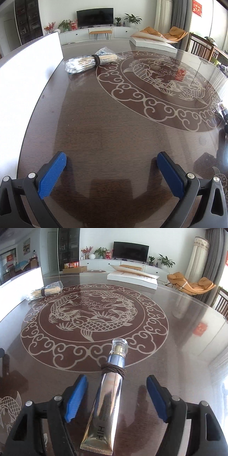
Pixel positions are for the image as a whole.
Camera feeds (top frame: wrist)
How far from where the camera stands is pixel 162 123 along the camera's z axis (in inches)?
5.64

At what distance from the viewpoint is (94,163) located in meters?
0.108

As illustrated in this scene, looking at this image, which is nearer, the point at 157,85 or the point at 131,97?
the point at 131,97

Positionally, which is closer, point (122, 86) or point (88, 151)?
point (88, 151)

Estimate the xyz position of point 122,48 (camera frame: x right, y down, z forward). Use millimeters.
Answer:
(33, -247, 352)

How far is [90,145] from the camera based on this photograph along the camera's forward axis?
121mm

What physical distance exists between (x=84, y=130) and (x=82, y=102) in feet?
0.170

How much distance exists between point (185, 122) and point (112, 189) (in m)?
0.145

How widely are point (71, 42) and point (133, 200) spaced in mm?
3055

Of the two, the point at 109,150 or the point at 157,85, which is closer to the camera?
the point at 109,150

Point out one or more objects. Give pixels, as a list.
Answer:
- white board (17, 84)

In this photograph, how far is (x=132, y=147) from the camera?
0.397 ft

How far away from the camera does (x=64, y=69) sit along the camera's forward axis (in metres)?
0.246

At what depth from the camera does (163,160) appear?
92 mm

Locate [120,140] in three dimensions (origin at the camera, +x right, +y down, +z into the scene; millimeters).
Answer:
(8, 32, 126)

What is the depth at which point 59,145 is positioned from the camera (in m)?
0.119

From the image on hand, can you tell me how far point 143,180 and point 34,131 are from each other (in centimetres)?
16.3

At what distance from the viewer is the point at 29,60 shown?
0.129 m
